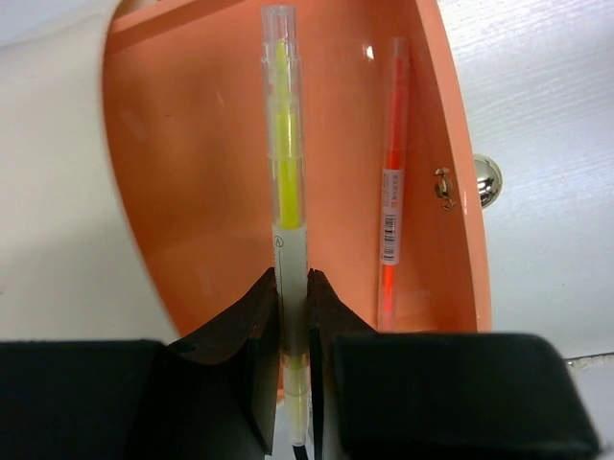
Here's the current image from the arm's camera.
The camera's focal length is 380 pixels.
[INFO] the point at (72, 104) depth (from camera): 4.6 inches
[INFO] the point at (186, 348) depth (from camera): 2.8 inches
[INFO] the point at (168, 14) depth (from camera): 5.6 inches
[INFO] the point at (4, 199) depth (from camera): 4.9 inches
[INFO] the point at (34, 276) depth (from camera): 5.1 inches
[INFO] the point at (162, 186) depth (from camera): 7.2 inches
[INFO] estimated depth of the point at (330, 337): 3.1 inches
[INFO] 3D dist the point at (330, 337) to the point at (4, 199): 4.8 inches
